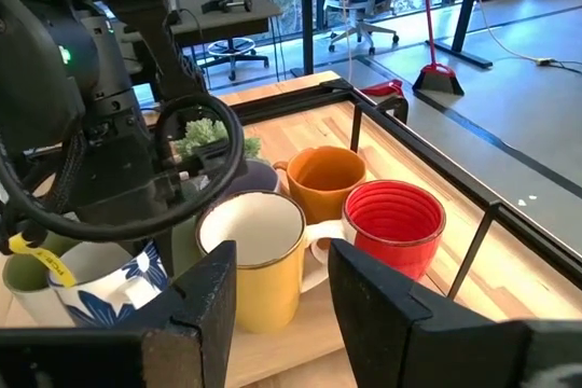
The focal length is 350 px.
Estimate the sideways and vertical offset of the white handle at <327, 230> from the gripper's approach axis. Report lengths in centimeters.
right by 6.0; down by 8.9
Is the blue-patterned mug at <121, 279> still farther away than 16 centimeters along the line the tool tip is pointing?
No.
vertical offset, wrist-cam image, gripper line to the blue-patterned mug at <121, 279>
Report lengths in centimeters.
down by 9.3
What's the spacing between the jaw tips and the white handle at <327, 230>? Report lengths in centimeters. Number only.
22.5
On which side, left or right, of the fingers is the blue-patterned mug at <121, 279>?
left
